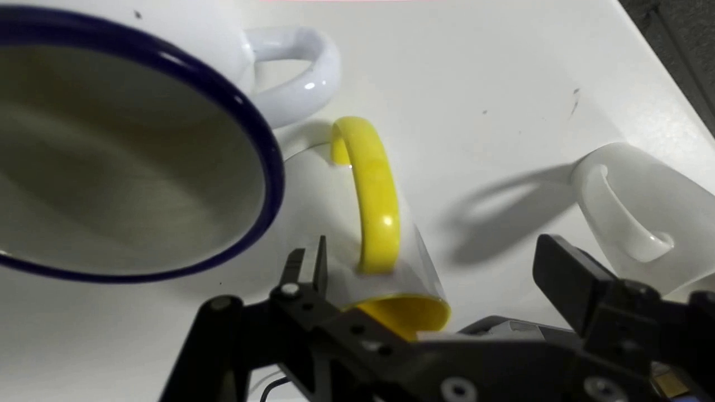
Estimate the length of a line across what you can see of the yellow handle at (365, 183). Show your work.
Actual size: about 7.2 cm
Edge pixels: (349, 116), (388, 273)
Size in the image = sqrt((388 - 349)^2 + (273 - 116)^2) = 162 px
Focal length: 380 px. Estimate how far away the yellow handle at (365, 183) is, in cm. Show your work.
Depth = focal length * actual size / size in the image = 380 * 7.2 / 162 = 16.9 cm
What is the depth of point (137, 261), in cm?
13.0
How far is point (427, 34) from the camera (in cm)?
17.4
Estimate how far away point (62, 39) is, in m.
0.071
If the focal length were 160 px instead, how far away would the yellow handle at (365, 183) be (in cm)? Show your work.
Depth = focal length * actual size / size in the image = 160 * 7.2 / 162 = 7.1 cm
